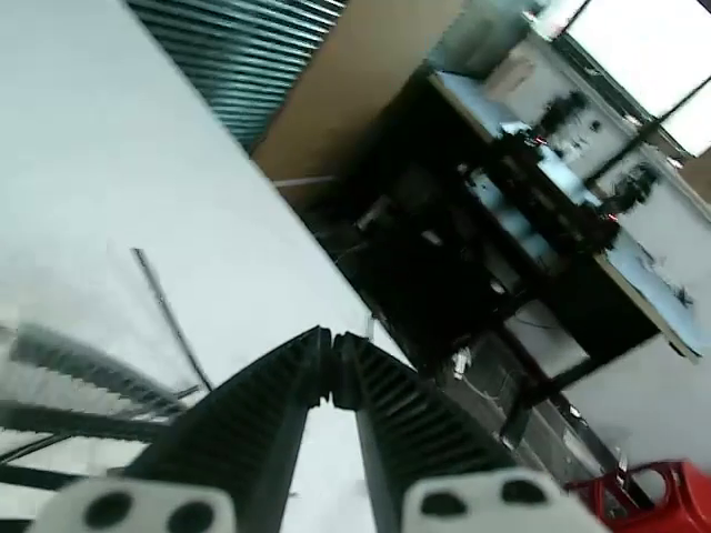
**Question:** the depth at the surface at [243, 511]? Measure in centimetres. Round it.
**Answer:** About 7 cm.

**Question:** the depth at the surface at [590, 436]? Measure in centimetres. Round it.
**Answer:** About 213 cm.

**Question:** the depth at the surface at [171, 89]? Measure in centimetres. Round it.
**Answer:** About 57 cm.

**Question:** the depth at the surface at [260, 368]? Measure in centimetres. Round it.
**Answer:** About 11 cm.

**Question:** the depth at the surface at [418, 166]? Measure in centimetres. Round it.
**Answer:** About 184 cm.

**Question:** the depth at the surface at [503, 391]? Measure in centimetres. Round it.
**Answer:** About 201 cm.

